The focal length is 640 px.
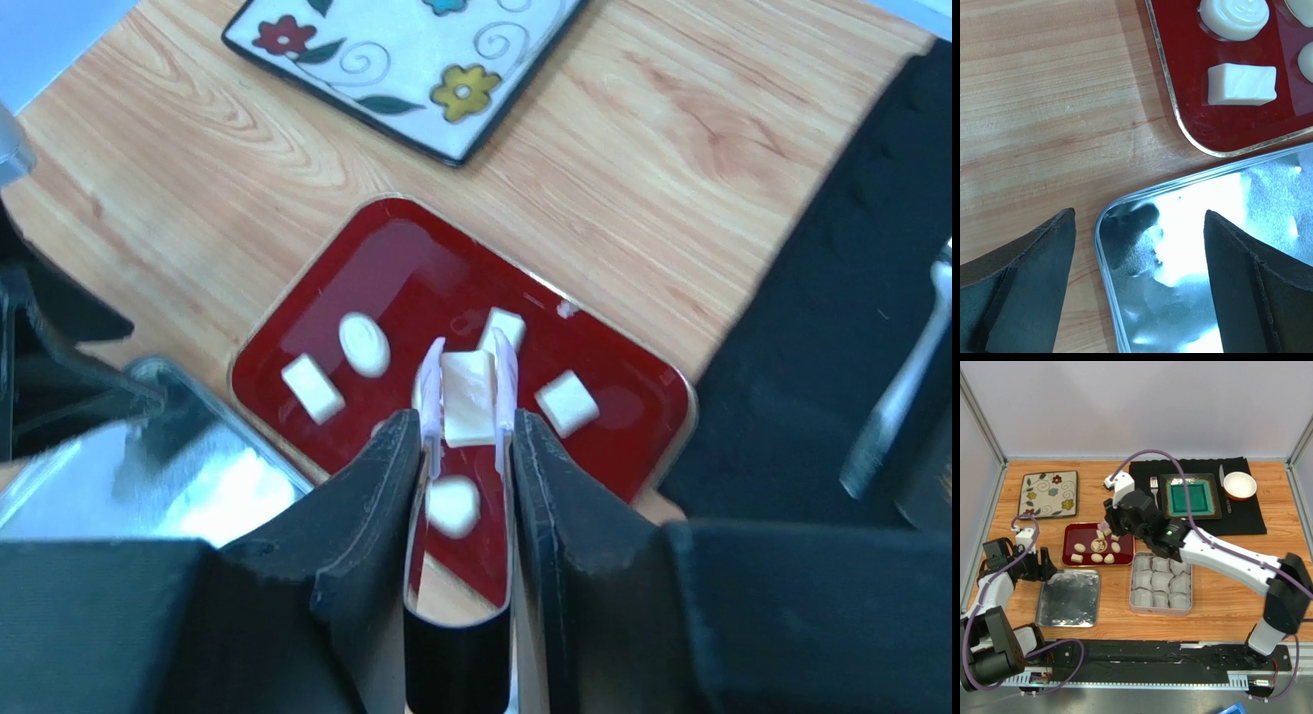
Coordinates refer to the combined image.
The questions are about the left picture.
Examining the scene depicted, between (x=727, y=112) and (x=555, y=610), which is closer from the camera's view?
(x=555, y=610)

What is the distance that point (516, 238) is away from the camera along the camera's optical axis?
40.9 cm

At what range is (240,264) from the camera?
1.369 ft

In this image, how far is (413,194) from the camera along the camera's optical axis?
42.4 cm

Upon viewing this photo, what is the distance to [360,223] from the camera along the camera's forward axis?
0.407 meters

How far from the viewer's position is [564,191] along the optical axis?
1.368 feet

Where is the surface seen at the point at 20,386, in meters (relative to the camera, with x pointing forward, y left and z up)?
(0.286, 0.209, -0.013)

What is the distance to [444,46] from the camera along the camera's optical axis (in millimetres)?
443

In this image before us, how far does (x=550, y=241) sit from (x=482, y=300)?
0.192 feet

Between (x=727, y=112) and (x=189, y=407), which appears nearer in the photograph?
(x=189, y=407)

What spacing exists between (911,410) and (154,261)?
0.471 m

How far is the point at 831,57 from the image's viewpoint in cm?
43.3

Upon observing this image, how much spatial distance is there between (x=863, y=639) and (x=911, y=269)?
425 millimetres

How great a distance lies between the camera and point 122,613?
0.032m

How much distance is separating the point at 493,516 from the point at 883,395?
0.748ft

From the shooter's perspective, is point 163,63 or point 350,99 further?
point 163,63

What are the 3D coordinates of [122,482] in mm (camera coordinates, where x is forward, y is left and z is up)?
(379, 214, -76)

